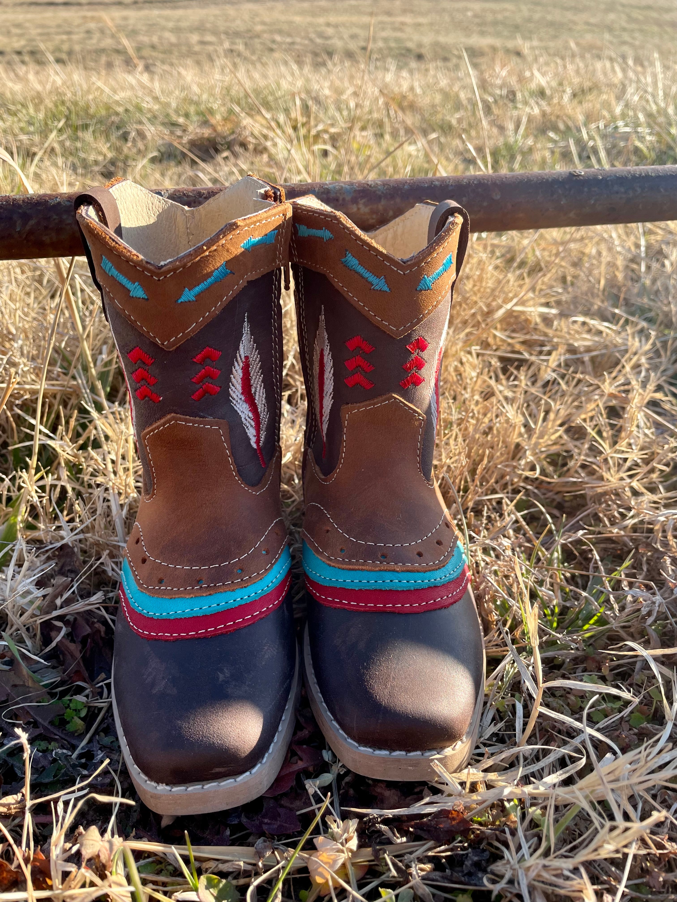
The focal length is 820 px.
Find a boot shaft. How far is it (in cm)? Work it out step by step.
Pixel: (375, 385)
Endpoints: (375, 234), (375, 569)
Span in pixels = 569 − 234 = 335 px
Real span ≈ 16.0 cm
Distance from the camera = focal length × real span / span in pixels = 820 × 16.0 / 335 = 39.2 cm
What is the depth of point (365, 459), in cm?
39.7
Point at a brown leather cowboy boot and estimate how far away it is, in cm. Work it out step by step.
Pixel: (202, 488)
Endpoints: (184, 208), (211, 808)
Span in pixels = √((211 − 184)² + (808 − 208)²) = 601 px
Real span ≈ 26.9 cm
Distance from the camera = focal length × real span / span in pixels = 820 × 26.9 / 601 = 36.7 cm
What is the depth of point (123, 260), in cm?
34.1
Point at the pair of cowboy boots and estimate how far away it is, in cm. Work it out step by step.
Pixel: (234, 510)
Endpoints: (261, 180), (274, 776)
Span in pixels = √((274 − 261)² + (776 − 180)²) = 596 px
Real span ≈ 27.1 cm
Distance from the camera = focal length × real span / span in pixels = 820 × 27.1 / 596 = 37.3 cm
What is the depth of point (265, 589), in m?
0.380
